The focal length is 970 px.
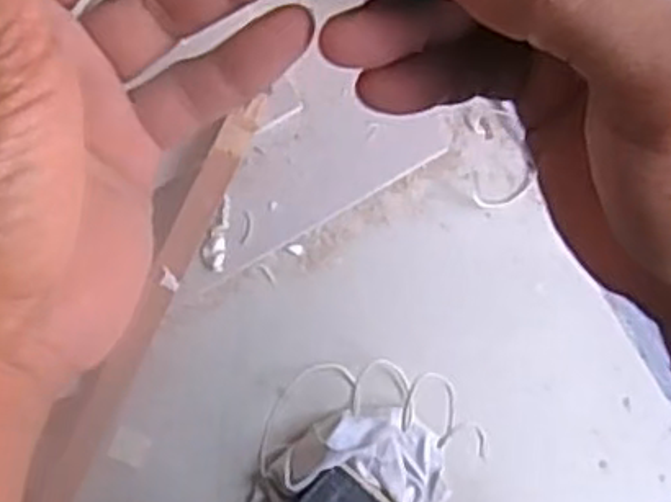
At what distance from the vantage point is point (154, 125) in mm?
261

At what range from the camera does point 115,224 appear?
0.795 ft

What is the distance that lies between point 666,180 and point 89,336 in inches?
5.42

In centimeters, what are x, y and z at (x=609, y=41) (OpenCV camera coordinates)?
(5.6, -4.3, 19.8)

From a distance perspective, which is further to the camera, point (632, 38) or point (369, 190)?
point (369, 190)

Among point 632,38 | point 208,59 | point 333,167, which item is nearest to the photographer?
point 632,38

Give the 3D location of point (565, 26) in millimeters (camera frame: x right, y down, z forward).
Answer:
(47, -46, 199)

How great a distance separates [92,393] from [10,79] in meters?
0.421

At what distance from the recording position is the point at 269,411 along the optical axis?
2.024 ft

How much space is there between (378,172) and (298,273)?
8.4cm

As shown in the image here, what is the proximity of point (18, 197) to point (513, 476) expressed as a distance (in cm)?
50.0

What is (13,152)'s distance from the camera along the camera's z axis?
19.8cm

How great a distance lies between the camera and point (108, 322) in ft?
0.786

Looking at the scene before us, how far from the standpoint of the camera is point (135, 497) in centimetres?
60.0

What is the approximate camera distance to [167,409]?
0.601 metres

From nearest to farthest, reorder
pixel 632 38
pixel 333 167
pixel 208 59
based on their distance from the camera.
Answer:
pixel 632 38, pixel 208 59, pixel 333 167

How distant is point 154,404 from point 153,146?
14.28 inches

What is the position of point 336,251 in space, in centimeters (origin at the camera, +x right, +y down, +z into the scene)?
(0.1, 0.0, 63.2)

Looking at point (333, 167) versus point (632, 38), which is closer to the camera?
point (632, 38)

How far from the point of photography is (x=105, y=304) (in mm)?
236

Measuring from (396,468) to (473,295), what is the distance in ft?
0.403

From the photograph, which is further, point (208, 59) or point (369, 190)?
point (369, 190)

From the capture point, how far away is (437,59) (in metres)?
0.257
